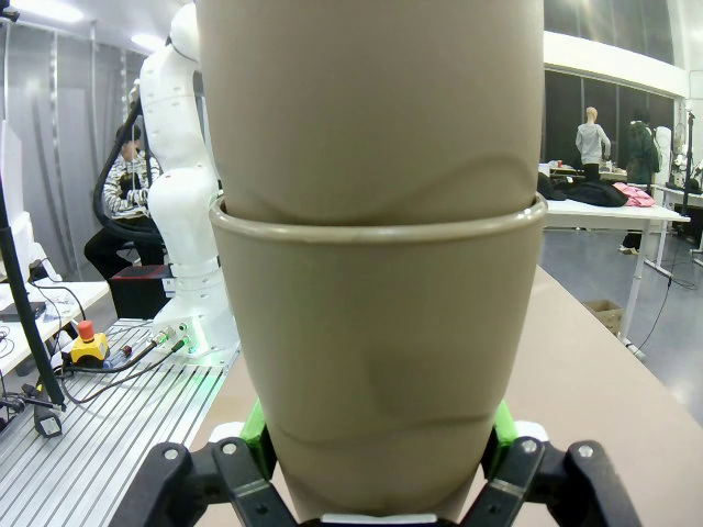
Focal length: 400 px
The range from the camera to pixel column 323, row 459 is 9.1 centimetres.
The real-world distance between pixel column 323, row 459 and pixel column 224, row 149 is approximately 7.4 centimetres.
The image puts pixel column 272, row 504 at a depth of 7.7 centimetres.
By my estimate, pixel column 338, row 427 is 8.4 centimetres from the camera.
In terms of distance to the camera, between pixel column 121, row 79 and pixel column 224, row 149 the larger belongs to pixel column 121, row 79.
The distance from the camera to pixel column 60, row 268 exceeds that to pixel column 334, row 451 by 324.5 centimetres.
